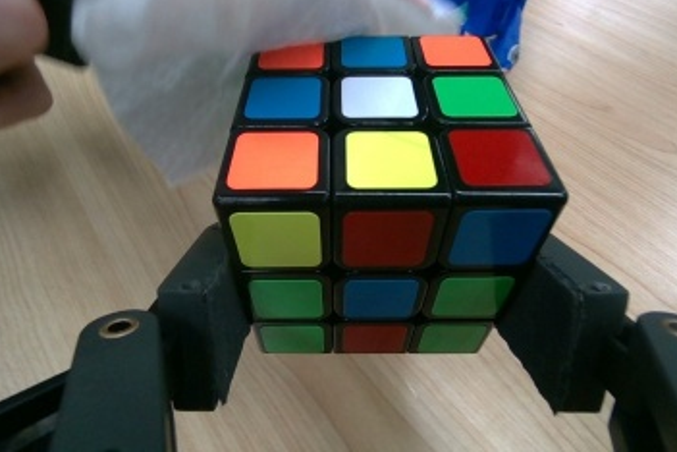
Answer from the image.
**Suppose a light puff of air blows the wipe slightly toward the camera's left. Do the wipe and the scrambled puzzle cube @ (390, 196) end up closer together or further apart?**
further apart

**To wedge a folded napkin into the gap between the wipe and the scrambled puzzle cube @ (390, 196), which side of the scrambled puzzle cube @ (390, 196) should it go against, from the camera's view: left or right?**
left

